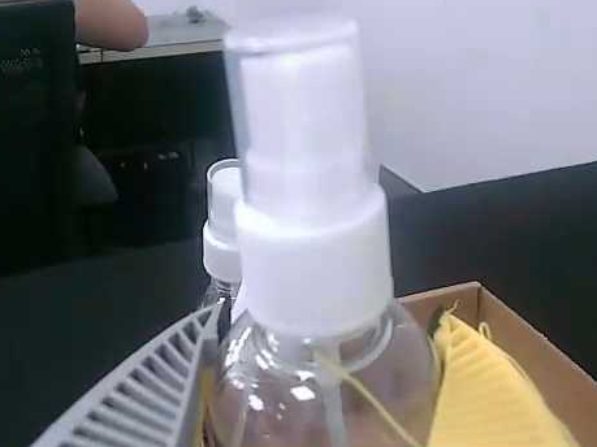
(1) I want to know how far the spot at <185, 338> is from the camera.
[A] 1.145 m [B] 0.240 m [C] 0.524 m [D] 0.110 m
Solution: [D]
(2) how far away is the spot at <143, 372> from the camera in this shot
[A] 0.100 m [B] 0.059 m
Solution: [A]
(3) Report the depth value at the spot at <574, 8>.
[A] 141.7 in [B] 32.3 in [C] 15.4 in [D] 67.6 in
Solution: [B]
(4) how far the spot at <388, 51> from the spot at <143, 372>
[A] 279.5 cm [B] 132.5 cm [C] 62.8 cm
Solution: [B]
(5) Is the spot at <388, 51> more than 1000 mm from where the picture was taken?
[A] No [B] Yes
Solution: [B]
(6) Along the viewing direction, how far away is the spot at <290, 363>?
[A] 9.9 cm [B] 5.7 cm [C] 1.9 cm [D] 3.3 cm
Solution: [A]
